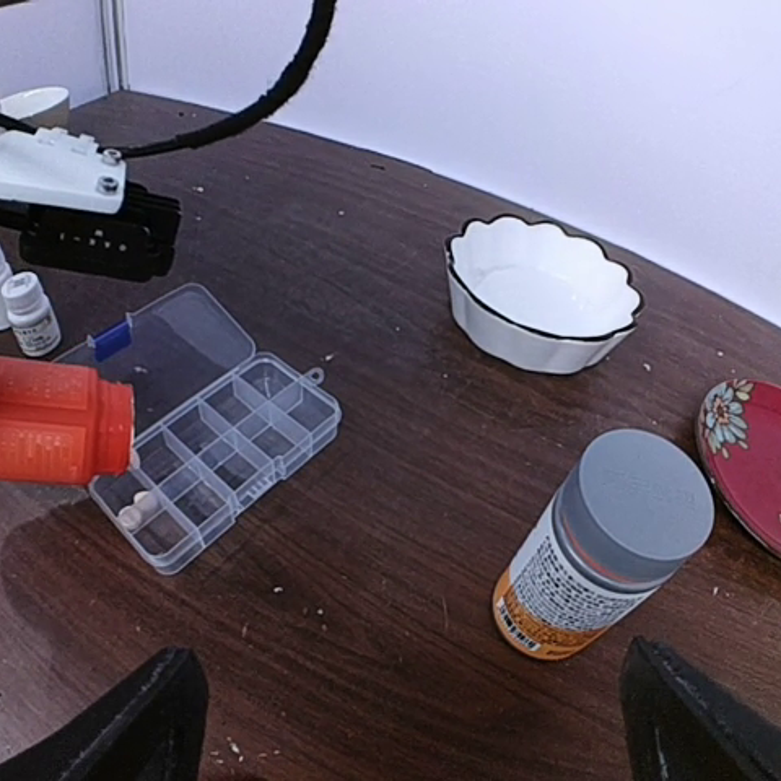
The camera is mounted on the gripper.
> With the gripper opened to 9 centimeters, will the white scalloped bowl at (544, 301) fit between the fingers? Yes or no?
no
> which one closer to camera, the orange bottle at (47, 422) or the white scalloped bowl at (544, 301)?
the orange bottle
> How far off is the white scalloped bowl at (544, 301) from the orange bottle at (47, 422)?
33.2 centimeters
